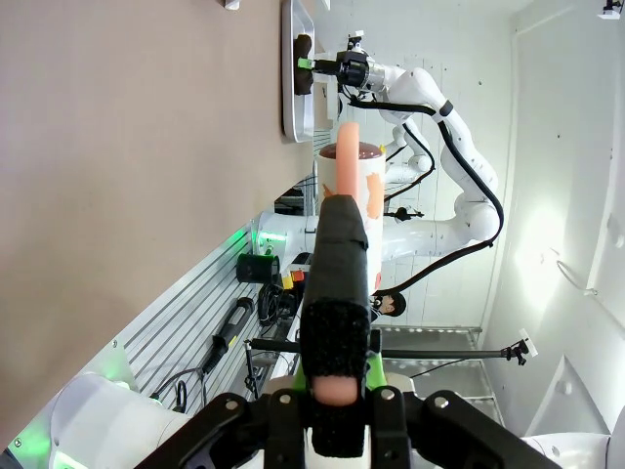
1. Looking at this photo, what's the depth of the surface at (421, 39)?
134in
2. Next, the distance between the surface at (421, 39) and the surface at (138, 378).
161in
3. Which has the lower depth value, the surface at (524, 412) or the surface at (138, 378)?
The surface at (138, 378)
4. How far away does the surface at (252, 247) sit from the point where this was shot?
40in
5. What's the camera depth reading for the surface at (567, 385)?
79in
